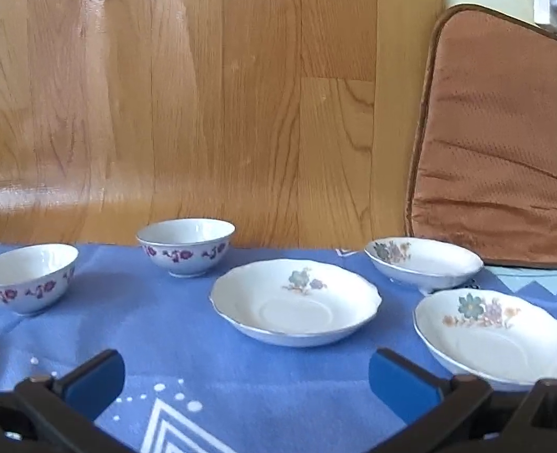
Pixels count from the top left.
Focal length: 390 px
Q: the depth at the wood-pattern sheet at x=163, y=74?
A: roughly 42.1 cm
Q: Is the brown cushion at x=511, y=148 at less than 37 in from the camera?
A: yep
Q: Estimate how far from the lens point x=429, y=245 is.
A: roughly 39.0 cm
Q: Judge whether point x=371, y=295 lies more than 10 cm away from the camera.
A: yep
